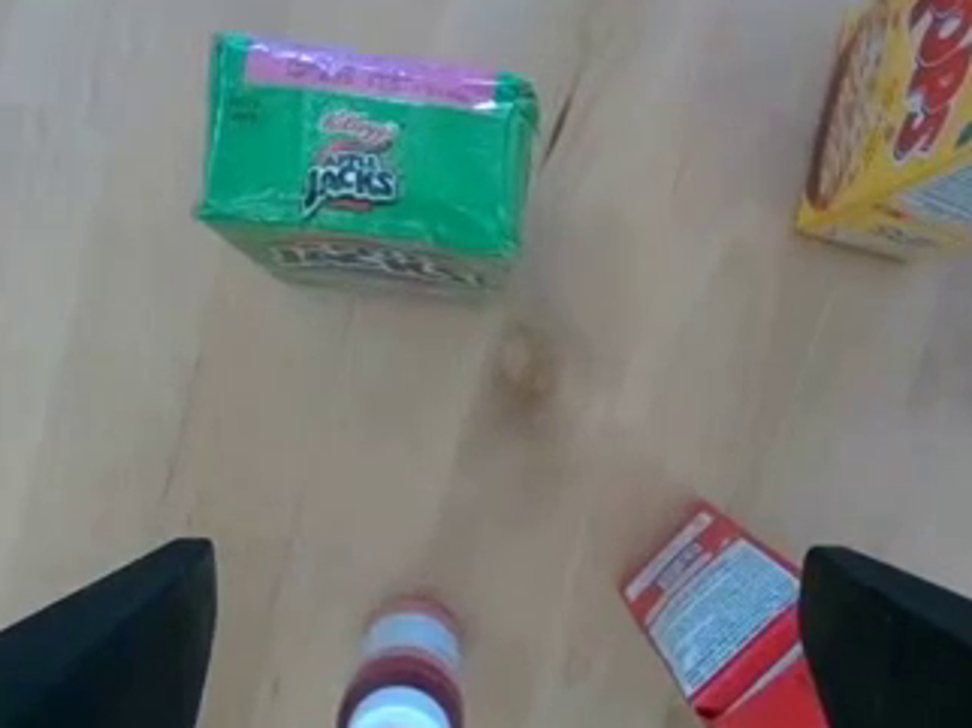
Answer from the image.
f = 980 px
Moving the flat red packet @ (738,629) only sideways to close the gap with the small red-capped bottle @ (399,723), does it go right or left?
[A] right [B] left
[B]
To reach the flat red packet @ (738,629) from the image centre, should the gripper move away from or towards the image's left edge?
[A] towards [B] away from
[B]
